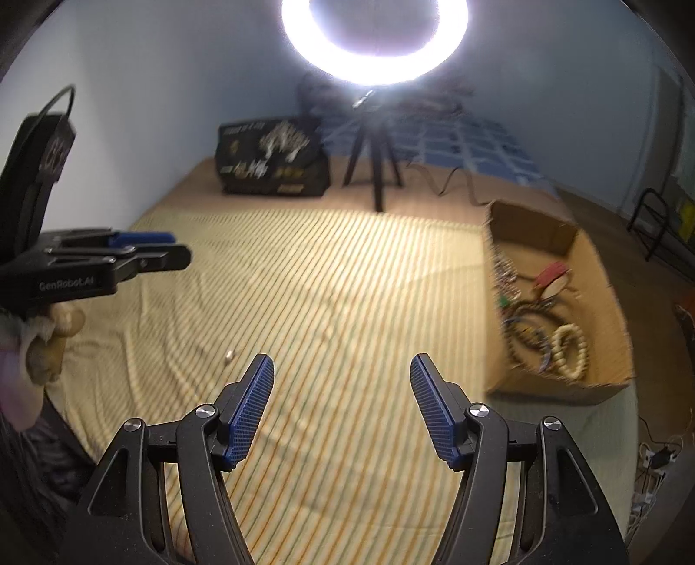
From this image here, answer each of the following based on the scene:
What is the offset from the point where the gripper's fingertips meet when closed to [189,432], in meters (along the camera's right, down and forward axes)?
(-0.046, 0.005, -0.069)

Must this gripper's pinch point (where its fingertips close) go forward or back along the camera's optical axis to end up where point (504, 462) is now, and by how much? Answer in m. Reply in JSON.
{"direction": "back", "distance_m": 0.080}

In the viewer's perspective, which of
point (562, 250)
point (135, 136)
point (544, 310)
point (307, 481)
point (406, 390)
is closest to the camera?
point (307, 481)

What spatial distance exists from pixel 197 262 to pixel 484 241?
1.313ft

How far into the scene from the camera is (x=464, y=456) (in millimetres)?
59

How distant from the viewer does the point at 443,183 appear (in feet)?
1.616

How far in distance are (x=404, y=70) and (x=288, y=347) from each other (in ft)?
1.318

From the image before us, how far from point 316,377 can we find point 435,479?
142 mm

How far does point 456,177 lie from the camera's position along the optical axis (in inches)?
20.25

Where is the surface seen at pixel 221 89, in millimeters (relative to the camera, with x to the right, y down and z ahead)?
(-382, -634, 612)

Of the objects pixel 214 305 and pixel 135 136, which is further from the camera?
pixel 135 136

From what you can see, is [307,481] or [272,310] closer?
[307,481]

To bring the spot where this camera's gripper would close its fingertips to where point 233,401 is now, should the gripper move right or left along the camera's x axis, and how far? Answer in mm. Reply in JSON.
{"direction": "left", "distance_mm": 37}

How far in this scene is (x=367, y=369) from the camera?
0.787ft

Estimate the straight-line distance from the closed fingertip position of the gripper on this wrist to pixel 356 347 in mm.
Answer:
131

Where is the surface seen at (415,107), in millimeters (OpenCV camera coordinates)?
(316, -775, 918)

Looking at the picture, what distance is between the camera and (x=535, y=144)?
1.140 metres

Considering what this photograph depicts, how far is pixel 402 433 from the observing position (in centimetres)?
19.7

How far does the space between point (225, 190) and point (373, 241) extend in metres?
0.363

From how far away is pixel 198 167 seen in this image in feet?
2.089

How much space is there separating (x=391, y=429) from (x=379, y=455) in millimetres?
25

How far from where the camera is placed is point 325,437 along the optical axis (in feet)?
0.654

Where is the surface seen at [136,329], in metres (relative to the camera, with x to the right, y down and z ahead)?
(-0.282, 0.055, 0.285)

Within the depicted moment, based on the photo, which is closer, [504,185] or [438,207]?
[438,207]

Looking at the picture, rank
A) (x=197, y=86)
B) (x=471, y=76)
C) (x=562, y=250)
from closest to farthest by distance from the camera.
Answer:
(x=562, y=250) → (x=197, y=86) → (x=471, y=76)

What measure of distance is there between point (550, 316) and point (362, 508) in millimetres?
286

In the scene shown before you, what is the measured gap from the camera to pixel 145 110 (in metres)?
0.405
